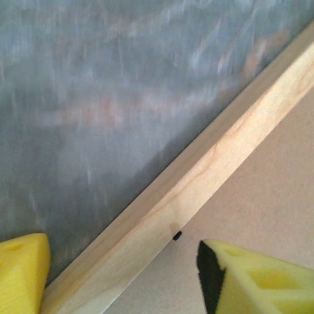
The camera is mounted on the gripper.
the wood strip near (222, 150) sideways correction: 1.5 inches to the right
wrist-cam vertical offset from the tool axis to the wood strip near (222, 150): 1.2 inches up
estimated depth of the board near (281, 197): 5.3 inches
